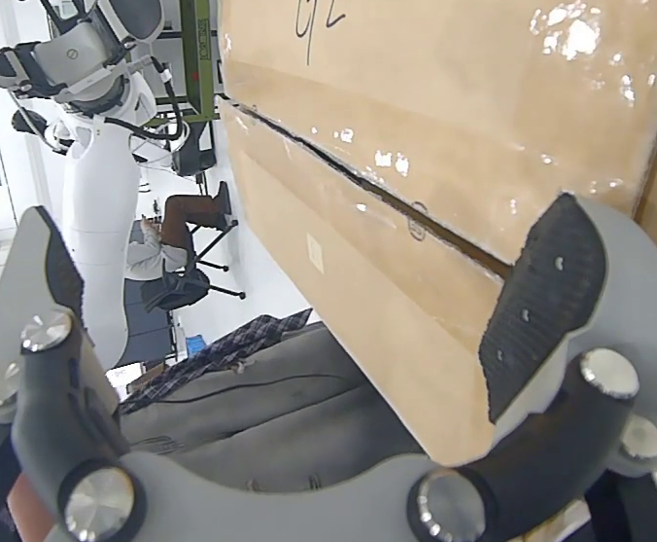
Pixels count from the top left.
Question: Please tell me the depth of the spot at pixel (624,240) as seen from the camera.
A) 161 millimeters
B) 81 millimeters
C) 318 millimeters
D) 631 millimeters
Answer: B) 81 millimeters

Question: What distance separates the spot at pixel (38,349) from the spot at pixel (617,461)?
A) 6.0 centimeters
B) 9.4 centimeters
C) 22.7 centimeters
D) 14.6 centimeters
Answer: B) 9.4 centimeters

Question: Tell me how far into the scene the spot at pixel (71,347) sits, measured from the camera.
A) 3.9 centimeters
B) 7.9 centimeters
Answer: B) 7.9 centimeters

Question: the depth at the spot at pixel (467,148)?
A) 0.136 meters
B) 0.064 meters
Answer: A) 0.136 meters

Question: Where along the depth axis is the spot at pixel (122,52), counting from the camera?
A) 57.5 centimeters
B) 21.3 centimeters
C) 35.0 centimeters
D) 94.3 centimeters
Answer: C) 35.0 centimeters

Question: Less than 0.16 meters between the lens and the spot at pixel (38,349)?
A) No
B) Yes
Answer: B) Yes

